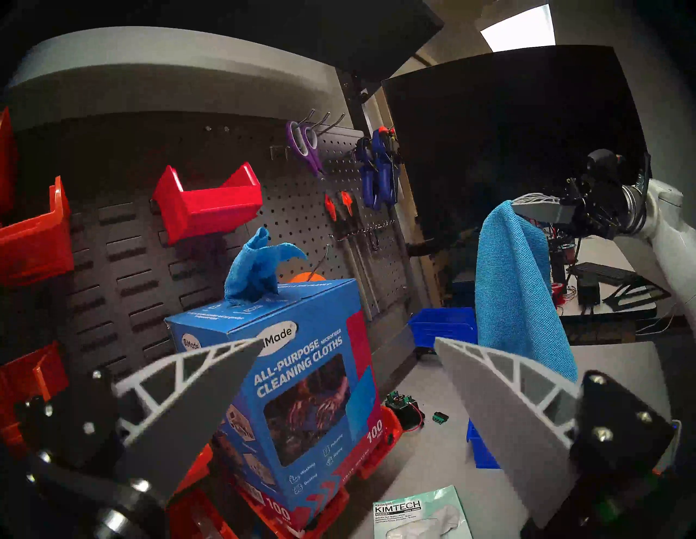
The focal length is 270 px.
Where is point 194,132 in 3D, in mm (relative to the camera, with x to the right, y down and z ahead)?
(-260, -235, 409)

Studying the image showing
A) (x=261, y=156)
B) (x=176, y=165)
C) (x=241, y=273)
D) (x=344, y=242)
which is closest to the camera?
(x=241, y=273)

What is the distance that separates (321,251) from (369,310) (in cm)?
20.1

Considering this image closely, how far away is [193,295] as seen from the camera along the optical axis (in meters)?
0.39

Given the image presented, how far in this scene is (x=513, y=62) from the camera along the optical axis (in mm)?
452

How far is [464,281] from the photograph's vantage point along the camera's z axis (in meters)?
0.97

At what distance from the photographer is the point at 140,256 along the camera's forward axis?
0.34 m

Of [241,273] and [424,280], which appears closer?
[241,273]

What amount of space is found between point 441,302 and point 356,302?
88.1cm

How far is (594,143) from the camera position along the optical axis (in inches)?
17.80

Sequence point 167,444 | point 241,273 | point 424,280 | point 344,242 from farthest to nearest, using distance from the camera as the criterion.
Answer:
point 424,280
point 344,242
point 241,273
point 167,444

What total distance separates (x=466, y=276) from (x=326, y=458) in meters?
0.92

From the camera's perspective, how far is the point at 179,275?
14.79 inches

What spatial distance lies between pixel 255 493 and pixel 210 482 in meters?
0.15

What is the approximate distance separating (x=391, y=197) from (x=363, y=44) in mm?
404

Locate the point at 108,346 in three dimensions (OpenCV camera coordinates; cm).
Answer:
(-31.4, 10.0, 29.5)

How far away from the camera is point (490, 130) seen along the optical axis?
1.646 feet

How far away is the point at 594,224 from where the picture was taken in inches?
10.80

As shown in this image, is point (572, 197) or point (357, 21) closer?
point (572, 197)

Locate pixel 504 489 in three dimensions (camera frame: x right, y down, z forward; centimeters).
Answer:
(24.7, 34.5, 34.0)

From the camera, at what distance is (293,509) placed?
0.23 meters

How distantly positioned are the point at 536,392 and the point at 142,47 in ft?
2.64

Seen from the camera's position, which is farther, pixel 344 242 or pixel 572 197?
pixel 344 242
